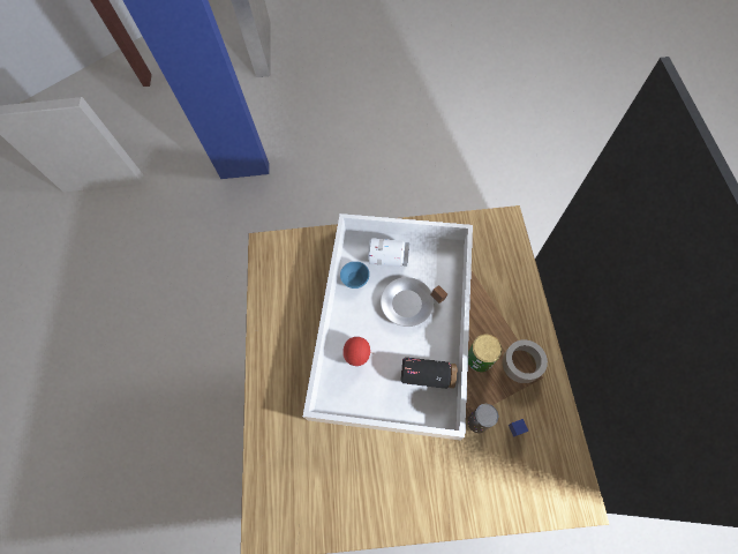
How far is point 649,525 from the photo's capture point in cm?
161.2

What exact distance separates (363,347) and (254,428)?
359 mm

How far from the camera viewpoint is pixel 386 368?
1.242 m

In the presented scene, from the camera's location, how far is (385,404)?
1.201 meters

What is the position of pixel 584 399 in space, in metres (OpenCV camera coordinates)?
(0.727, 0.415, 1.528)

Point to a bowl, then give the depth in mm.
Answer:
(354, 275), 1363 mm

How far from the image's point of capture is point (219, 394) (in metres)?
1.880

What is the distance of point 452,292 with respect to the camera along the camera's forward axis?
1329 millimetres

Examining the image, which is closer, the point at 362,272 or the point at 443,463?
the point at 443,463

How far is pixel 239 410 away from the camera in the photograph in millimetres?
1848

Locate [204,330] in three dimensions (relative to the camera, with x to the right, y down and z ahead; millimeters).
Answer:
(-728, 237, 2002)

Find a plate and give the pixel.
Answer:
(407, 301)

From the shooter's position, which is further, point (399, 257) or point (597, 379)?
point (597, 379)

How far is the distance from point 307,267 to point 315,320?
0.578 ft

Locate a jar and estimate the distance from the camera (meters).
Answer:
(388, 253), 1.312 meters

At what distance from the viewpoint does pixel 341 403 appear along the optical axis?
3.962ft

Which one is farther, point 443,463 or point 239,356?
point 239,356

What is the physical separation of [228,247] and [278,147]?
63.8 cm

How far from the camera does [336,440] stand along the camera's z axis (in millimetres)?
1172

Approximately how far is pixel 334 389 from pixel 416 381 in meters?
0.225
